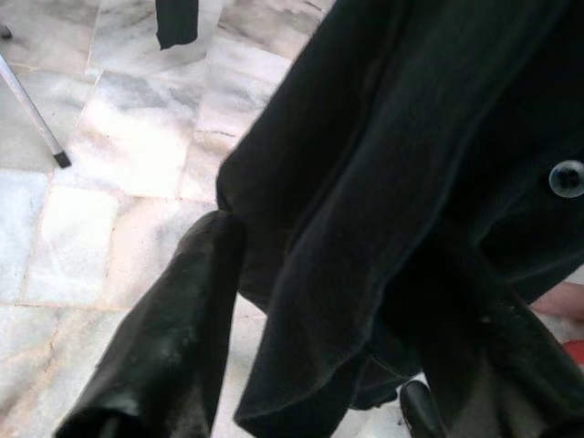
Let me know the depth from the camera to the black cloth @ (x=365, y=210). The range from the camera to the black cloth @ (x=365, y=210) is 65 millimetres.
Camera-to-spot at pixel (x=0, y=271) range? The spot at pixel (x=0, y=271) is at a depth of 691 millimetres.
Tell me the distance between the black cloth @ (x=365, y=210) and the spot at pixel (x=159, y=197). The Euclidean distance from the black cloth @ (x=365, y=210) to the spot at pixel (x=159, y=197) measures 802 millimetres.
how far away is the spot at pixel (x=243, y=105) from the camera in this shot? From the viewpoint of this photo, the spot at pixel (x=243, y=105) is 956 millimetres away.
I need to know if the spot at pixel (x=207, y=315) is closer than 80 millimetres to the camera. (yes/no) Yes.
